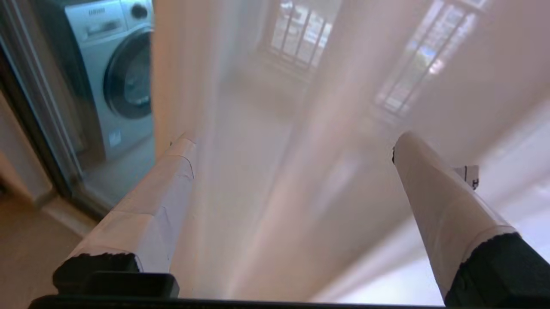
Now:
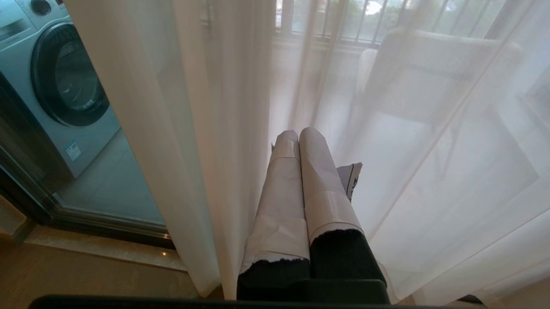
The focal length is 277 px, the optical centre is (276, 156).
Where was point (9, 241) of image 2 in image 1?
[29, 203]
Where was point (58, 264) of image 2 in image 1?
[61, 242]
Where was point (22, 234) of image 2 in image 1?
[42, 201]
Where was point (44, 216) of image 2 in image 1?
[66, 191]
